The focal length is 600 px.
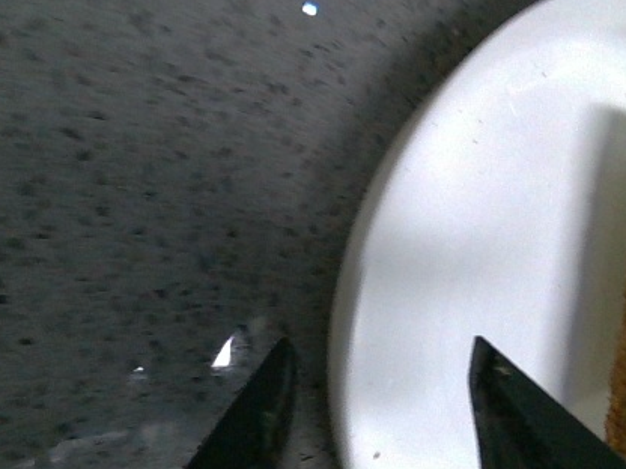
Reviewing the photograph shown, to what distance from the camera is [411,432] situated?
0.141m

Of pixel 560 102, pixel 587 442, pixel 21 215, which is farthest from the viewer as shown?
pixel 560 102

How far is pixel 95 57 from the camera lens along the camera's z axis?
0.105m

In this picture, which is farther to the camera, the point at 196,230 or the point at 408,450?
the point at 408,450

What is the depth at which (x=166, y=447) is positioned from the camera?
0.116 m

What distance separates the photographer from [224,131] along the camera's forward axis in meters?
0.118

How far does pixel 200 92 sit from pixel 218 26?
0.013 meters

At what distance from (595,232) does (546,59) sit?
50 mm

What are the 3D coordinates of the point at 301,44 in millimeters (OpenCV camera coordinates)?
(-2, -39, 124)

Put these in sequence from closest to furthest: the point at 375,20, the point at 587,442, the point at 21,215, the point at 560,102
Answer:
the point at 587,442 → the point at 21,215 → the point at 375,20 → the point at 560,102

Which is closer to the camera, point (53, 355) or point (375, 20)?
point (53, 355)

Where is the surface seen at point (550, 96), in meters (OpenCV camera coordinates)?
(0.061, -0.036, 0.155)

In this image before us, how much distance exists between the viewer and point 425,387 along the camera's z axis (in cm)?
14.2

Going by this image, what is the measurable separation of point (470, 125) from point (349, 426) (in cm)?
7.4

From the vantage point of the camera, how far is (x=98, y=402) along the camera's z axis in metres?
0.109

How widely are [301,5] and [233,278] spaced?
0.057 m

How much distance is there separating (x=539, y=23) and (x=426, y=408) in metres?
0.096

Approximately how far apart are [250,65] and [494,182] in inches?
2.64

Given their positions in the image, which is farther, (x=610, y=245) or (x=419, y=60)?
(x=610, y=245)

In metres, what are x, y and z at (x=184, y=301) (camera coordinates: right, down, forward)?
(-0.025, 0.013, 0.116)

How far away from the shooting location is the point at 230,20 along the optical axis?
0.116 metres

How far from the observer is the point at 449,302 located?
0.143m

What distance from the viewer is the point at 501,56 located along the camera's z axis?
0.140 m
